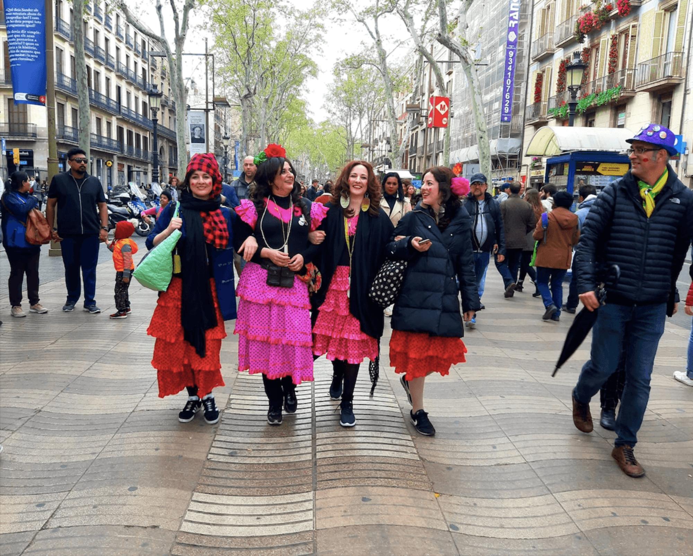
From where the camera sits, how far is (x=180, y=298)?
13.1 ft

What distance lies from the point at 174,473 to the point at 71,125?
43876 mm

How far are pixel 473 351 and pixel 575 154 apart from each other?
967cm

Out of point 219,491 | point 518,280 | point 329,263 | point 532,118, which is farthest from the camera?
point 532,118

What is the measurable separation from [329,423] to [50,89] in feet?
35.5

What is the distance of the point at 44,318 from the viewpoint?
282 inches

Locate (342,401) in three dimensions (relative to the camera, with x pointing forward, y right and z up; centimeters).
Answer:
(427, -3, -86)

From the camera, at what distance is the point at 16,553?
2684 millimetres

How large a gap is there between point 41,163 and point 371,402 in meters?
40.4

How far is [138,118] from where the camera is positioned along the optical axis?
5541 cm

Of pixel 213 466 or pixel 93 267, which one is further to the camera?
pixel 93 267

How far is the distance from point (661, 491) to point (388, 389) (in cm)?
221

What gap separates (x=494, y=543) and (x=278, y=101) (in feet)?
131

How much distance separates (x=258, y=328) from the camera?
3.96 metres

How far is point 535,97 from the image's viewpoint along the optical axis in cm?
3350

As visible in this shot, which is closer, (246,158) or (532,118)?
(246,158)

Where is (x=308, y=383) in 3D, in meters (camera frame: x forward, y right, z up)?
(5.24, -0.32, -0.90)

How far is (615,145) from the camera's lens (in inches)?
645

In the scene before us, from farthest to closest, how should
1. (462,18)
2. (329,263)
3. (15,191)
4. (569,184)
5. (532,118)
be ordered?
1. (532,118)
2. (462,18)
3. (569,184)
4. (15,191)
5. (329,263)

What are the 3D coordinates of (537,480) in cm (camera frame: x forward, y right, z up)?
(353, 110, -117)

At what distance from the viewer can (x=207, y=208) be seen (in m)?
3.99

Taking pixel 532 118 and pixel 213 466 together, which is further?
pixel 532 118

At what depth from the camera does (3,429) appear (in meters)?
3.98
